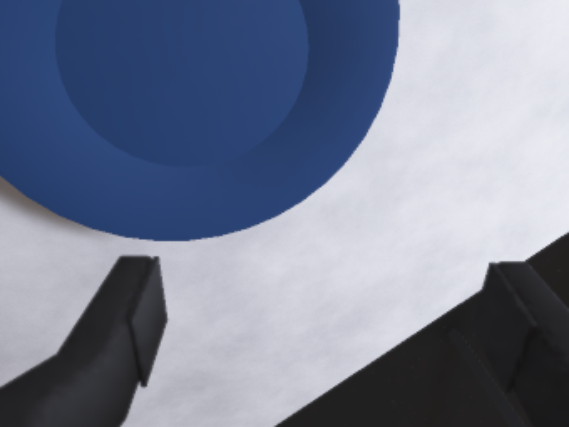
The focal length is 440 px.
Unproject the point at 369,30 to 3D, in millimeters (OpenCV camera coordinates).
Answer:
(44, -95, 223)

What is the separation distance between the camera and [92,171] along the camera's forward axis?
0.766 feet

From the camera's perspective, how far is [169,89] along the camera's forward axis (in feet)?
0.73

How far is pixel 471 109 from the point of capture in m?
0.29

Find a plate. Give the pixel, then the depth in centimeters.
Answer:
(159, 32), 20.4 centimeters

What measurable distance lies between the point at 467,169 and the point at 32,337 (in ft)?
1.09

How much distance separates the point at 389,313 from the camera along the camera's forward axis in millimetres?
418

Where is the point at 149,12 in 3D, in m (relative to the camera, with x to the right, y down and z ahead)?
(-0.062, -0.093, 0.197)

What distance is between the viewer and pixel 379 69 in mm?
237

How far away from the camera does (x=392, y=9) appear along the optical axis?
0.709 ft

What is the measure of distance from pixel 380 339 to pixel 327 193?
205 mm

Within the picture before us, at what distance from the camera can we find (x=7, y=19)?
0.586ft

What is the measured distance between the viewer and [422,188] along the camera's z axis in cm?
32.6
